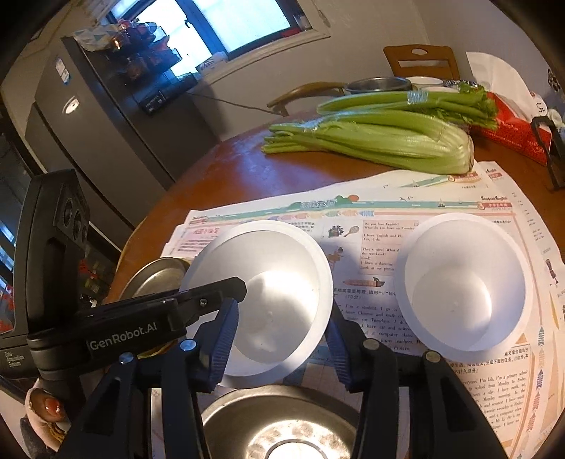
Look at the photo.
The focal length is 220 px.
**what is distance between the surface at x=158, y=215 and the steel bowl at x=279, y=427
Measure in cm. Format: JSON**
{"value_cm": 54.2}

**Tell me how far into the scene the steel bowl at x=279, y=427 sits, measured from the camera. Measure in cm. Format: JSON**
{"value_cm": 12.8}

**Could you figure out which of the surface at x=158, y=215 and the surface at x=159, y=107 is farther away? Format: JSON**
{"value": "surface at x=159, y=107"}

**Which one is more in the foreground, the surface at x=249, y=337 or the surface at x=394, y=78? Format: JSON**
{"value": "surface at x=249, y=337"}

